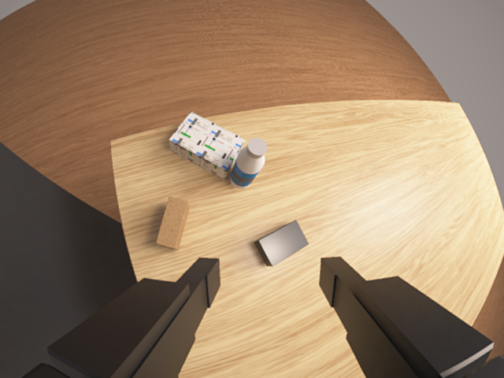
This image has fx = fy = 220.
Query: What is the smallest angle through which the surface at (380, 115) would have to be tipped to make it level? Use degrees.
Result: 0
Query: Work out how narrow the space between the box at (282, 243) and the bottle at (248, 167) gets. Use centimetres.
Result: 10.2
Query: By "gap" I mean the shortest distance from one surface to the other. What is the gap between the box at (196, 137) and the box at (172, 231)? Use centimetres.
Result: 8.6
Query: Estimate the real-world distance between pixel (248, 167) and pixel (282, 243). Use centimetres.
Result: 15.2
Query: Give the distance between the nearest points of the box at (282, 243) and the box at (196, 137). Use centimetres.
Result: 13.6
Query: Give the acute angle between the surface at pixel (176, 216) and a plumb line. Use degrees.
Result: 90
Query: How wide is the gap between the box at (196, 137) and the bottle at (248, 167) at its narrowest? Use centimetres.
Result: 0.5
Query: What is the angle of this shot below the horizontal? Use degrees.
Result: 67
